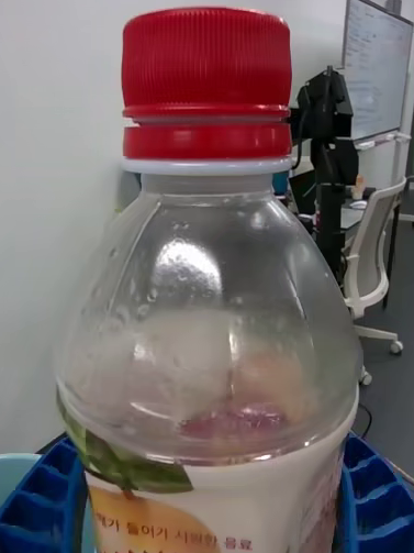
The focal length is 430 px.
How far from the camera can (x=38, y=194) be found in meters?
1.515

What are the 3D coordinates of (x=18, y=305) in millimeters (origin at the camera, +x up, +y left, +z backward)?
(-102, 672, -1522)

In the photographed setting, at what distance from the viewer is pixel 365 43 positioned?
3074mm

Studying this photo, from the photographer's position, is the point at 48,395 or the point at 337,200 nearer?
the point at 337,200

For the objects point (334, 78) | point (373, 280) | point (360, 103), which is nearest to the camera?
point (334, 78)

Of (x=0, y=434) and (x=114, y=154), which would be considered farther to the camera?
(x=114, y=154)

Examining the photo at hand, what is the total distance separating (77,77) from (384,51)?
2.828 metres

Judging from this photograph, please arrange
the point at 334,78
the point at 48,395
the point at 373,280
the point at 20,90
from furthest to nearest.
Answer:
the point at 373,280, the point at 48,395, the point at 20,90, the point at 334,78

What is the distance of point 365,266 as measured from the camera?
205.4cm

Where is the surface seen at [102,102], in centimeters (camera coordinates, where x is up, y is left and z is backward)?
(66.2, 39.9, -167.4)

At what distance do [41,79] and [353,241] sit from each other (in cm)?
136.0

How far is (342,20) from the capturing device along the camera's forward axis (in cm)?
340.8

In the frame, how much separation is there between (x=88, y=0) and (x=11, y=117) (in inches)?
21.06

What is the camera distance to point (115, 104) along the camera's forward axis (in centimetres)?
172.5

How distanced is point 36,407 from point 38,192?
2.706 feet

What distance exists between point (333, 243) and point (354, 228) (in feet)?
4.961

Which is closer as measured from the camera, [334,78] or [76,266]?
[334,78]

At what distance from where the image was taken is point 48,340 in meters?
1.656

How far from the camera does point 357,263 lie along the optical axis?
194.3 centimetres

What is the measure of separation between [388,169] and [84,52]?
3570mm

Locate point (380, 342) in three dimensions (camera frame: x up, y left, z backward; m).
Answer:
(-0.374, -0.981, -2.425)

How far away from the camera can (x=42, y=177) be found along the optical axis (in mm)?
1517

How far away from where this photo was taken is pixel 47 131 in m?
1.506
